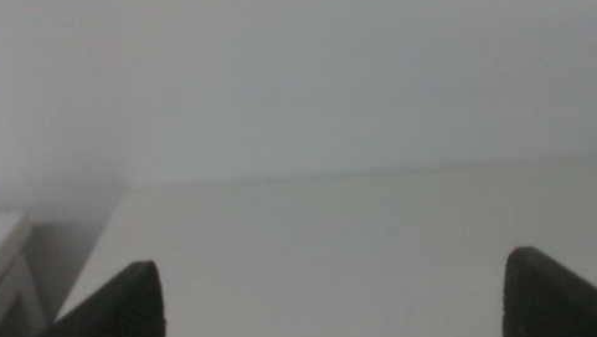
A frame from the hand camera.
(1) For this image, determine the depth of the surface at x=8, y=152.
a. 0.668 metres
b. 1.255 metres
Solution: a
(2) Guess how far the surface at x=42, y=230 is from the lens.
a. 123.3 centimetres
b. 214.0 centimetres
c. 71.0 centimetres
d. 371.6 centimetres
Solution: c
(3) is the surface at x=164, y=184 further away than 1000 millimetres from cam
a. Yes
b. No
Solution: b
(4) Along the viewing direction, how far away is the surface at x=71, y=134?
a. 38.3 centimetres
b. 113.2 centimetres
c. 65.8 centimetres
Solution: c
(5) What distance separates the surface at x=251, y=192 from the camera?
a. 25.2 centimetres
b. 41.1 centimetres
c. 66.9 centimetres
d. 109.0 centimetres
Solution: c
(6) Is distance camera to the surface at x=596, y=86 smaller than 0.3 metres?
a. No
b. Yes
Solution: a
